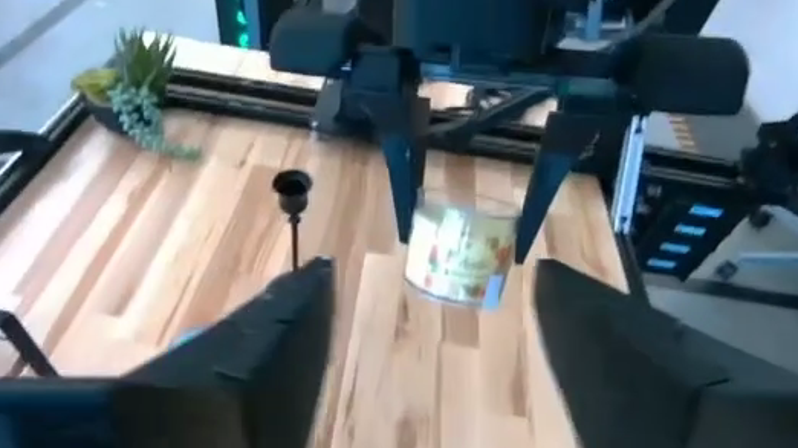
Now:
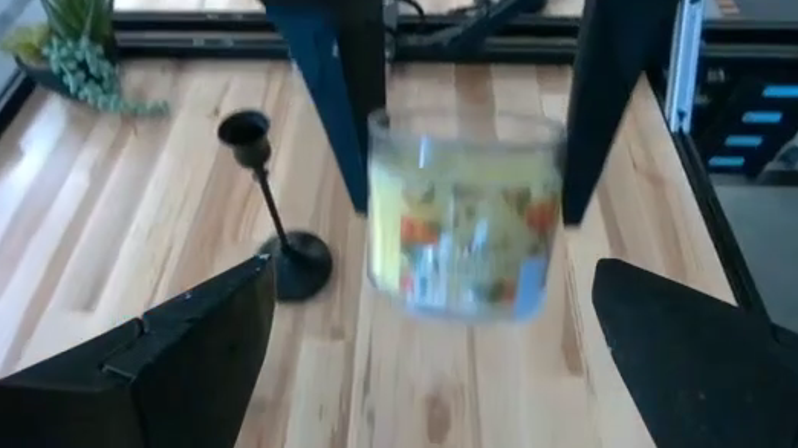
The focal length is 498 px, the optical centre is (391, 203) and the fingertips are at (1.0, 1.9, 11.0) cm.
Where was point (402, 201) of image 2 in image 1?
[432, 235]
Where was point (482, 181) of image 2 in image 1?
[475, 230]
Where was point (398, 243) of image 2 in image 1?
[427, 258]
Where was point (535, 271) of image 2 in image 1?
[496, 284]
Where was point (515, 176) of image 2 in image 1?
[493, 230]
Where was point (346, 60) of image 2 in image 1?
[412, 159]
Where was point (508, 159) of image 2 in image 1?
[490, 221]
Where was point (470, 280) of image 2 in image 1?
[462, 283]
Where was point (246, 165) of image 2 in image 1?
[286, 211]
